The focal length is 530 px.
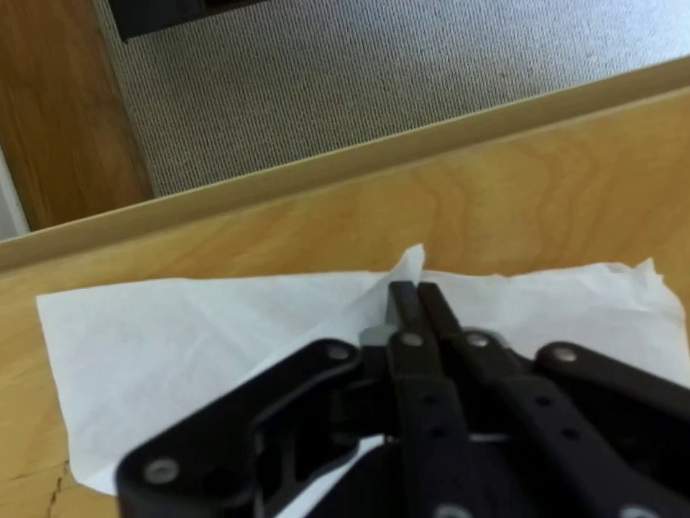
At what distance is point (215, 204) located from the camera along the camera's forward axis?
7.15 inches

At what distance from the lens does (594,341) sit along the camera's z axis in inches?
6.91

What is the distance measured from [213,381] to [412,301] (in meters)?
0.07

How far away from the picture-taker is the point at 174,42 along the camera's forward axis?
869mm

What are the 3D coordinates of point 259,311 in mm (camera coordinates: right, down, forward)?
(-28, 17, 170)

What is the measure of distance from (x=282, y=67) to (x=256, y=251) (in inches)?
31.09

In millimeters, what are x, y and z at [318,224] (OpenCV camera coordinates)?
(-9, -11, 169)

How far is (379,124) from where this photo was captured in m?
0.91

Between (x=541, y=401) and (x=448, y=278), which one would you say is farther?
(x=448, y=278)

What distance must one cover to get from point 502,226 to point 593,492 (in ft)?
0.36

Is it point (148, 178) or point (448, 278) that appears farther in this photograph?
point (148, 178)

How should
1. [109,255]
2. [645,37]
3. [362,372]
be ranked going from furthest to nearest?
[645,37]
[109,255]
[362,372]

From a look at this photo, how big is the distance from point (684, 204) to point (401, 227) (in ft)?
0.31

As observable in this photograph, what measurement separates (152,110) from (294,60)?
0.26 meters

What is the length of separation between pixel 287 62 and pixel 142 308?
0.80m

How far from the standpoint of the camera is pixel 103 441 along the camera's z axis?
0.17 meters

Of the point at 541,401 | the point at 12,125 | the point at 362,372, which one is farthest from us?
the point at 12,125

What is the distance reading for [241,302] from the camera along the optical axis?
0.555ft

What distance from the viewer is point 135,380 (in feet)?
0.56

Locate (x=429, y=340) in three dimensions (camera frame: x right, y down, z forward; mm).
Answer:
(20, 20, 128)

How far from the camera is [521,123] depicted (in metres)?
0.18

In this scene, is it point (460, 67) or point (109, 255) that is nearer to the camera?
point (109, 255)

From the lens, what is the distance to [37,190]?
88.3 cm
